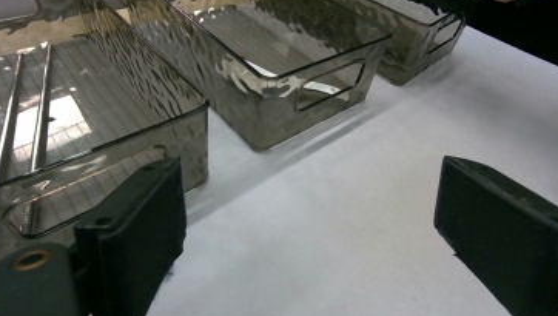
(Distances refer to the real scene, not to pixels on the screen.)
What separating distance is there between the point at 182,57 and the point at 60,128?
0.122m

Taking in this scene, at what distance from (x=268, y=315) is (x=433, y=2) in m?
0.453

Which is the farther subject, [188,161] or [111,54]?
[111,54]

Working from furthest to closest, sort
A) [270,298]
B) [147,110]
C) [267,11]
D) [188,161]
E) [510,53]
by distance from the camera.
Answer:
[510,53] → [267,11] → [147,110] → [188,161] → [270,298]

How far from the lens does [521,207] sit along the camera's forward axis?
6.8 centimetres

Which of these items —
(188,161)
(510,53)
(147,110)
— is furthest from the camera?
(510,53)

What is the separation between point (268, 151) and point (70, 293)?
24.0cm

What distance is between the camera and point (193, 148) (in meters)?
0.222

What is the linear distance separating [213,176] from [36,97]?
181mm

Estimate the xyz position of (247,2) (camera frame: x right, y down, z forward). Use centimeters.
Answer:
(-4.3, -21.4, 45.6)

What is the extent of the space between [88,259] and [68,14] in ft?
1.259

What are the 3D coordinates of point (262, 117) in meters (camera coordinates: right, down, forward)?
(-0.012, -0.031, 0.259)

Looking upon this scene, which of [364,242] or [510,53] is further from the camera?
[510,53]

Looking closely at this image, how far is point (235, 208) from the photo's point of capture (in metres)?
0.246

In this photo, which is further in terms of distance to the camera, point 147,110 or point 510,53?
point 510,53

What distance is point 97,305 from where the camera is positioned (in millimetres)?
67

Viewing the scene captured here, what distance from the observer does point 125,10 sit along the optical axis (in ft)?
1.296

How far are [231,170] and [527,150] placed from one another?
0.981 ft

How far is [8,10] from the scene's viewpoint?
0.324 meters

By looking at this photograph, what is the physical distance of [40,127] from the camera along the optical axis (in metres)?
0.275

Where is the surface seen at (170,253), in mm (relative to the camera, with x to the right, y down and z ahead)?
(-28, 24, 86)

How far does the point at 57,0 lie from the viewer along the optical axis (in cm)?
34.0

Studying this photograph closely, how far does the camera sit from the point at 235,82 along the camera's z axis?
263 mm
